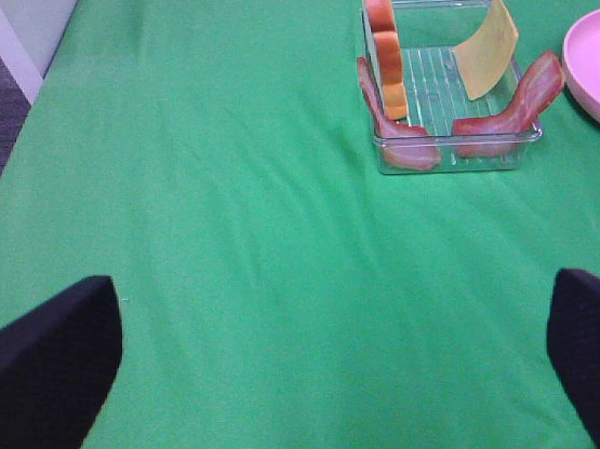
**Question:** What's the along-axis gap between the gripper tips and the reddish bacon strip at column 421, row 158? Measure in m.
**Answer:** 0.316 metres

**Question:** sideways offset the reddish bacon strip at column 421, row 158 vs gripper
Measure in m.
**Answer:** right by 0.077 metres

